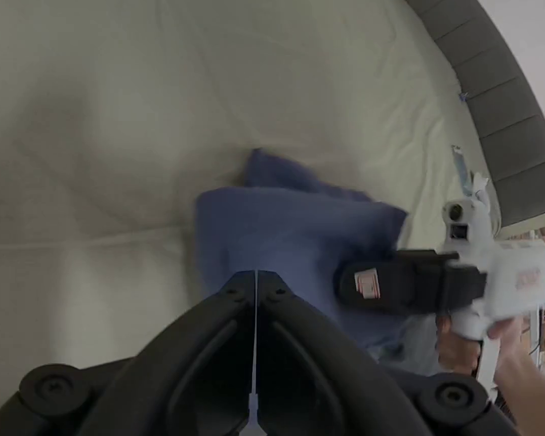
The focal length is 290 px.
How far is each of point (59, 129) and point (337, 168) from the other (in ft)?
0.858

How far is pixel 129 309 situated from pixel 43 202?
0.079 metres

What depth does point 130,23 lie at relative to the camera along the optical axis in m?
0.174

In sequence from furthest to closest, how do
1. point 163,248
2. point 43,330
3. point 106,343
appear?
point 163,248 > point 106,343 > point 43,330

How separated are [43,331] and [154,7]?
0.856 feet

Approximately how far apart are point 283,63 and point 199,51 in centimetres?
10.6

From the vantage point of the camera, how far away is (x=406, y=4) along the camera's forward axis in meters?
0.898

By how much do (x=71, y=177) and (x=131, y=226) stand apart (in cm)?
4.8

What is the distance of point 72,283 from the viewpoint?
0.136 m

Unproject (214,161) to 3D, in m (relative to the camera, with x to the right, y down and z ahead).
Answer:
(-0.043, -0.041, 0.207)

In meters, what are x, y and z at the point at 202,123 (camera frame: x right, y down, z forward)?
(-0.054, -0.070, 0.205)

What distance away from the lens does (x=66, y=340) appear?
127 millimetres

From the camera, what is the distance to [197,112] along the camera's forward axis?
0.204 metres

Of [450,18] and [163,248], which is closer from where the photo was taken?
[163,248]

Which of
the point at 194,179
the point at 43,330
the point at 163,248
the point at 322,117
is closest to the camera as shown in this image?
the point at 43,330

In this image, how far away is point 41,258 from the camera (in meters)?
0.126

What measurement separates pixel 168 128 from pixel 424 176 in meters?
0.453

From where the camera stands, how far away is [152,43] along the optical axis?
7.32 inches

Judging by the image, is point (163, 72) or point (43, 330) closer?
point (43, 330)

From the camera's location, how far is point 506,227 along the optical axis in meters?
0.770

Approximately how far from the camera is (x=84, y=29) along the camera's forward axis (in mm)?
149

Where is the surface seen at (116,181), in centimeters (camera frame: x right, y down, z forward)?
(-9.6, -1.9, 15.9)

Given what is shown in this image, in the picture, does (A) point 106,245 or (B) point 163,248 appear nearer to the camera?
(A) point 106,245
